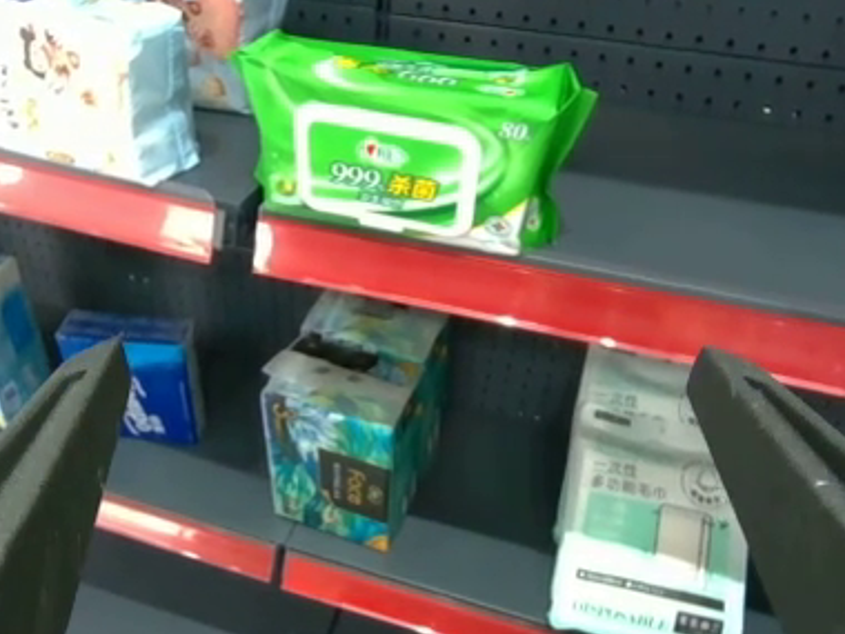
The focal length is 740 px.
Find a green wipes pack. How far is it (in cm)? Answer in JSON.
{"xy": [414, 141], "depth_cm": 42.1}
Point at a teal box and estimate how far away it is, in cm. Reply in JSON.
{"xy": [359, 419], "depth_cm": 64.2}
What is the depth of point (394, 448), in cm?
65.5
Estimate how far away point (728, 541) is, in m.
0.697
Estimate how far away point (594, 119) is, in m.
0.632
